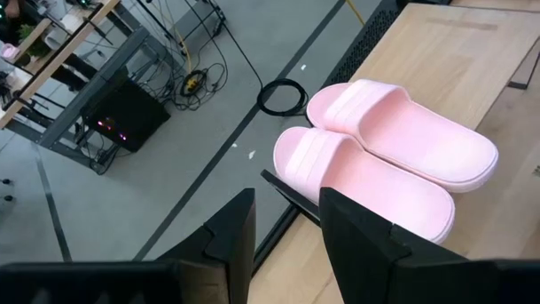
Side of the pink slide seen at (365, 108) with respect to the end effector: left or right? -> right
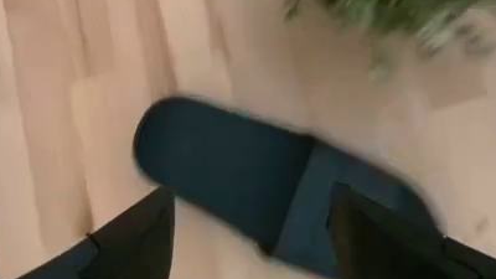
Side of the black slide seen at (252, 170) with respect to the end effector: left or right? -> right
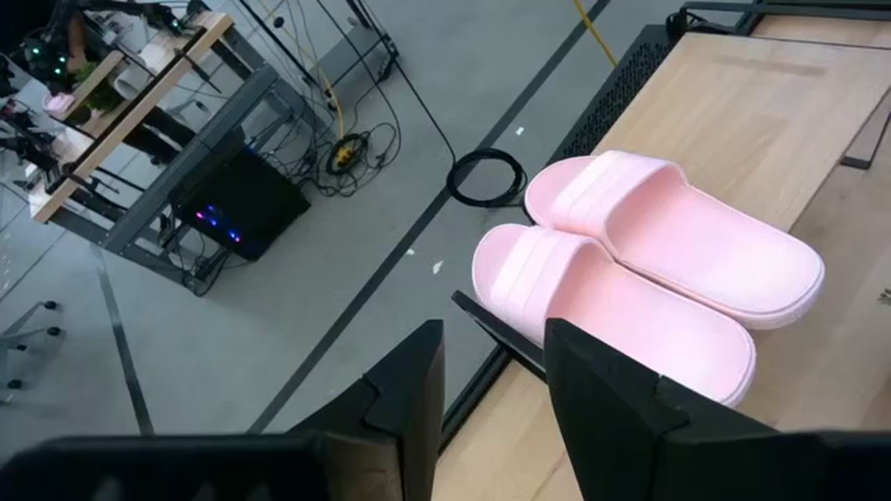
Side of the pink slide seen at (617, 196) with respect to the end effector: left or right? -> right
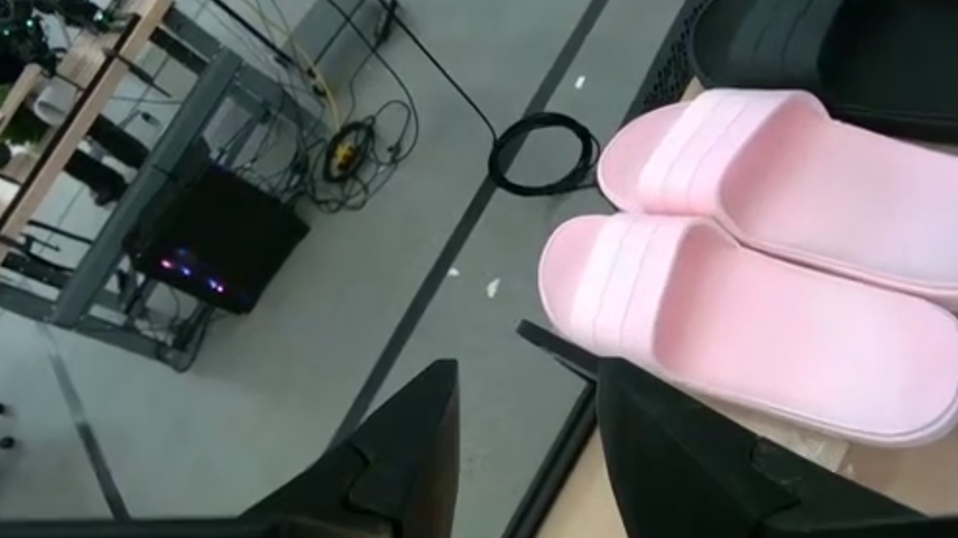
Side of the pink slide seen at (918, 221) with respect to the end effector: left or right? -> right
